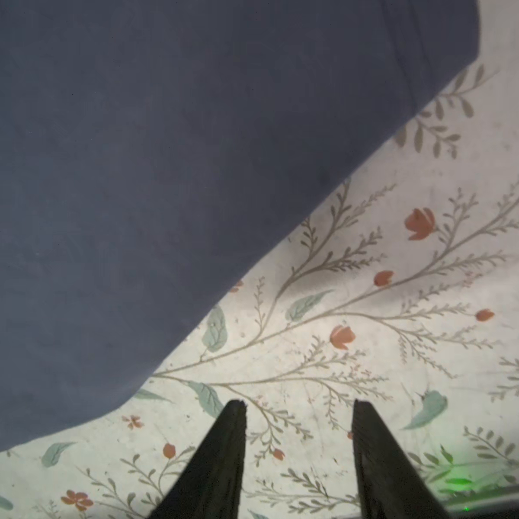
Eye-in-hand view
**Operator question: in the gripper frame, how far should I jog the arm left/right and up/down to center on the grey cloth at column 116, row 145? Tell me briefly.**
Shift 0.066 m to the left and 0.072 m up.

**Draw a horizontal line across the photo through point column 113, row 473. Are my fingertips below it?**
No.

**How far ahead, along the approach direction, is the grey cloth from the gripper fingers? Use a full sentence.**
Measured along the approach axis, the fingertips are short of the grey cloth by 0.052 m.

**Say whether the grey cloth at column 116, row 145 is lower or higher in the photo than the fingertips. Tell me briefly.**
In the photo, the grey cloth at column 116, row 145 appears higher than the fingertips.

